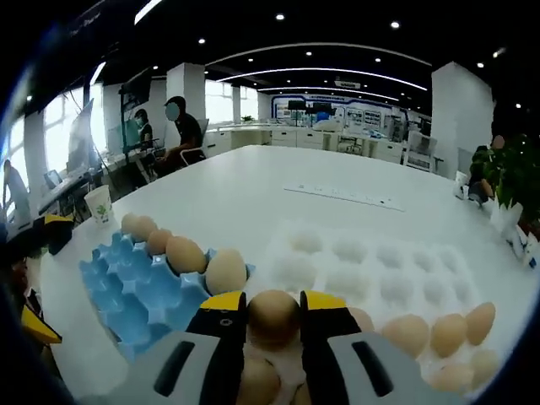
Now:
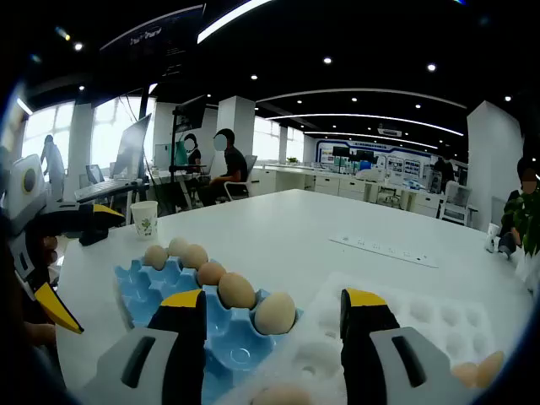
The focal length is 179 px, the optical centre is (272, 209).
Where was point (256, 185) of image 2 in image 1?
[212, 149]
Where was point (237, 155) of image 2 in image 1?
[190, 120]
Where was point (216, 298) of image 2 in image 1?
[166, 267]
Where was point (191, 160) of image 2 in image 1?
[143, 136]
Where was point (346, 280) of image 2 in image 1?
[301, 228]
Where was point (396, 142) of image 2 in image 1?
[354, 94]
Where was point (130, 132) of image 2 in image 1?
[77, 124]
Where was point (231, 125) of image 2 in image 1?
[181, 92]
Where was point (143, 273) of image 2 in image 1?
[101, 260]
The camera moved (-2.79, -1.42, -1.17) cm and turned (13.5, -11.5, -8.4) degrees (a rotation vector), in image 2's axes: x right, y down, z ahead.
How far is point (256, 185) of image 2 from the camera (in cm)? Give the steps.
Same point in image 1: (212, 149)
Lens distortion: too large to triangulate
Depth ≈ 354.9 cm
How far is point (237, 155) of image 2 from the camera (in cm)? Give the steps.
Same point in image 1: (190, 120)
Lens distortion: too large to triangulate
Depth ≈ 197.8 cm
